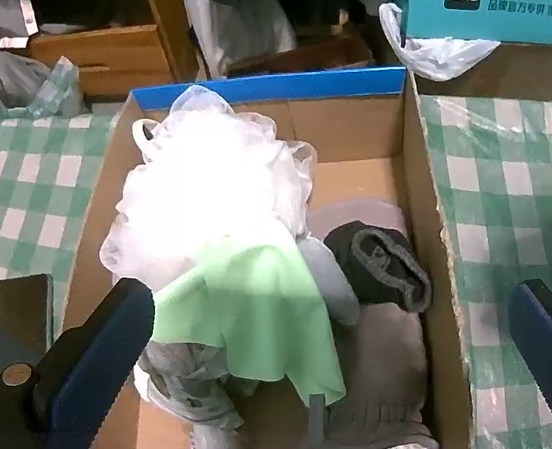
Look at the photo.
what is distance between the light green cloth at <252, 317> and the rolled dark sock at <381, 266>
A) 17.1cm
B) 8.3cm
B
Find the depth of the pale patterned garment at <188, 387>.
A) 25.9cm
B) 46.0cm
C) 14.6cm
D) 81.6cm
A
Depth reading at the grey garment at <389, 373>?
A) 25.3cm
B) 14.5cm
A
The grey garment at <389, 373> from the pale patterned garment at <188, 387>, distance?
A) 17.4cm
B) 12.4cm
B
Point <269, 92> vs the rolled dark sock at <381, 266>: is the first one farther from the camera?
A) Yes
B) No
A
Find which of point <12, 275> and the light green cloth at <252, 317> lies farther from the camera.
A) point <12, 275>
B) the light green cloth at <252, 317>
A
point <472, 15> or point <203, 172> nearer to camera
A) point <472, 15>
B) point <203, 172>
B
